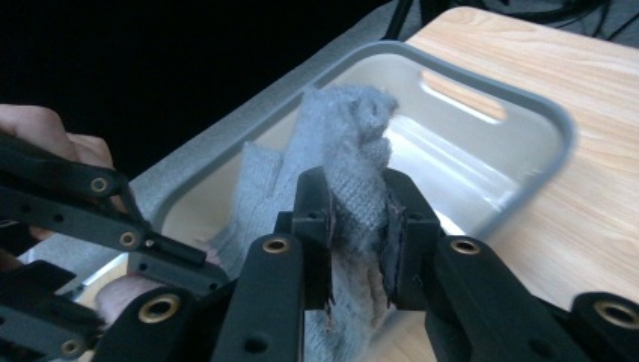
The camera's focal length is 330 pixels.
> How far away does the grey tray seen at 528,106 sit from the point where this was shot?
213 mm.
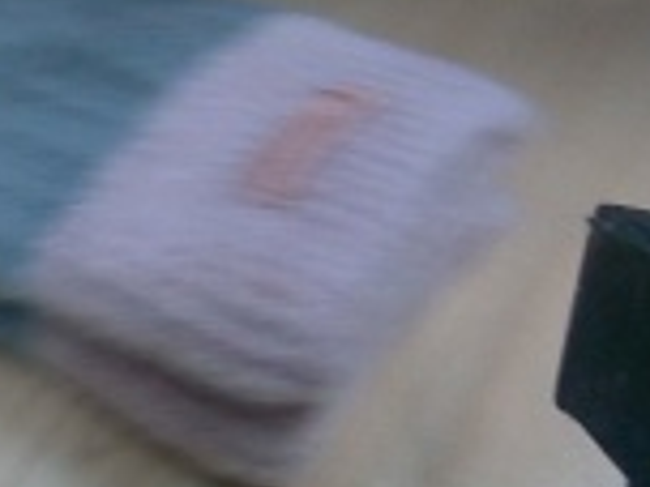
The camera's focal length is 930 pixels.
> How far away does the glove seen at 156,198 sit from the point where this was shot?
160 mm.
